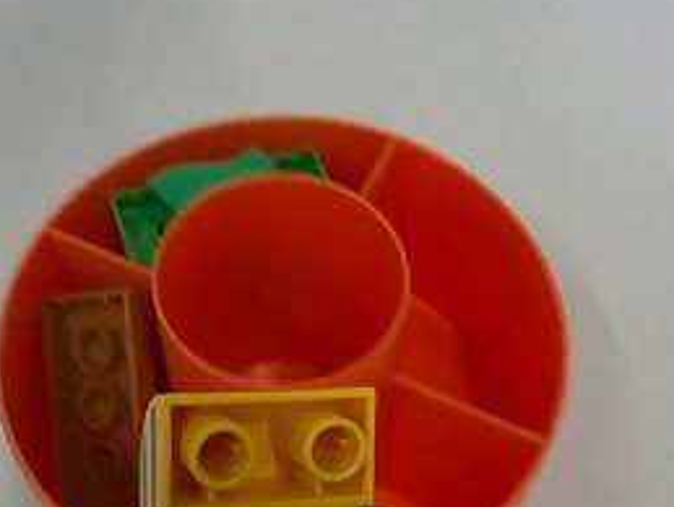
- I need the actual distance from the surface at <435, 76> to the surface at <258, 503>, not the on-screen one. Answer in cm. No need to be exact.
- 34cm.
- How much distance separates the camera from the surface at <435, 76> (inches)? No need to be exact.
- 18in.
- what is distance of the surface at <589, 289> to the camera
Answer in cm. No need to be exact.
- 39cm.
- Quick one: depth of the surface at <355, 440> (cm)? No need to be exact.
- 15cm.
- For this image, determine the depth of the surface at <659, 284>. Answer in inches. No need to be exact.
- 16in.
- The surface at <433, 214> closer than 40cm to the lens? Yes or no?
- Yes.
